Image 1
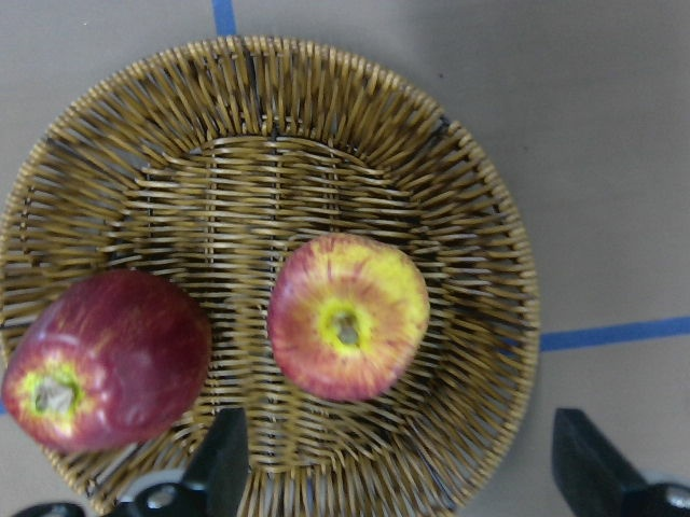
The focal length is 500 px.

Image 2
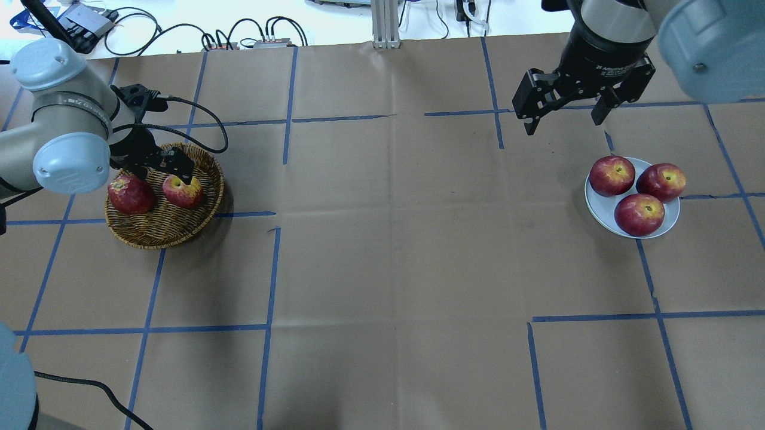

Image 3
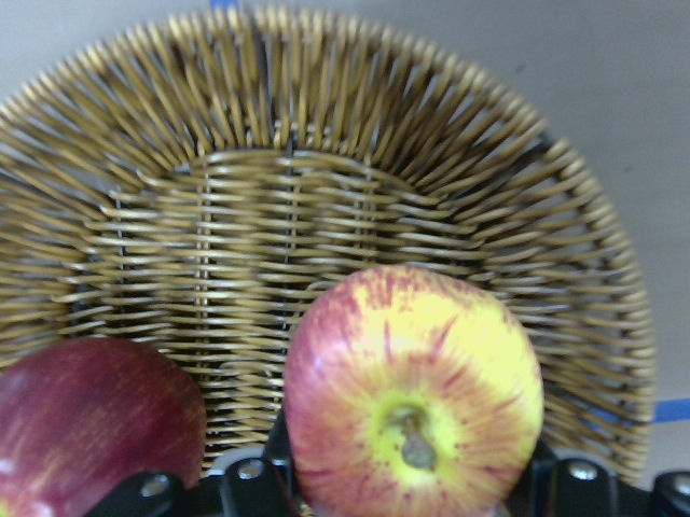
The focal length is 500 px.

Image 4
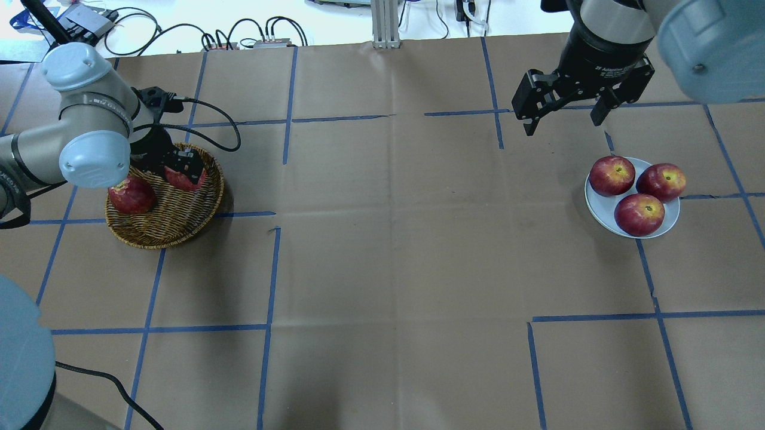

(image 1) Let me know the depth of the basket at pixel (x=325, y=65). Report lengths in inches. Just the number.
8.4
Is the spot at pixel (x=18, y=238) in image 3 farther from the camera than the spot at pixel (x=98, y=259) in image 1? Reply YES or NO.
NO.
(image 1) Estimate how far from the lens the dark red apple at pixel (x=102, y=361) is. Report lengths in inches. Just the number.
7.4
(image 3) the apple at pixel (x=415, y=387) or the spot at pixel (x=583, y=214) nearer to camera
apple at pixel (x=415, y=387)
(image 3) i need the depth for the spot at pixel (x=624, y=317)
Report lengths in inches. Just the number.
6.8
